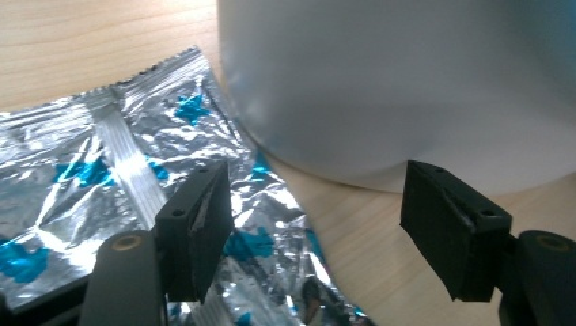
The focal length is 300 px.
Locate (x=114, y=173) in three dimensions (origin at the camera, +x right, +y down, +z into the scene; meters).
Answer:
(-0.066, 0.004, 0.113)

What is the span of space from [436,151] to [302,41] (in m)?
0.057

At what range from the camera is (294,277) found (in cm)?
10.8

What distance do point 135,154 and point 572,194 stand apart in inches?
8.70

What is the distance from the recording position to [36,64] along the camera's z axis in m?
0.132

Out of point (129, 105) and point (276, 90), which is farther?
point (129, 105)

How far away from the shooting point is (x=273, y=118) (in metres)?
0.115

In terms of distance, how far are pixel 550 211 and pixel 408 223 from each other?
0.365ft

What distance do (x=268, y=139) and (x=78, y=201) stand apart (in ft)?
0.242

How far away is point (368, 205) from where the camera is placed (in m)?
0.130

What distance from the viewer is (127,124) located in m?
0.123

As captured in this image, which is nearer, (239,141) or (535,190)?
(239,141)

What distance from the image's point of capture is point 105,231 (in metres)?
0.103

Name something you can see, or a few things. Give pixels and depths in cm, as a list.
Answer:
- foil packet [102,177]: 11.1 cm

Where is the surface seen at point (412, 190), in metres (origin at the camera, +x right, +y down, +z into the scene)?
(0.040, 0.009, 0.093)

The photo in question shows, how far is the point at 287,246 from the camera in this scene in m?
0.113

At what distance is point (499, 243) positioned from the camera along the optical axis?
0.218ft
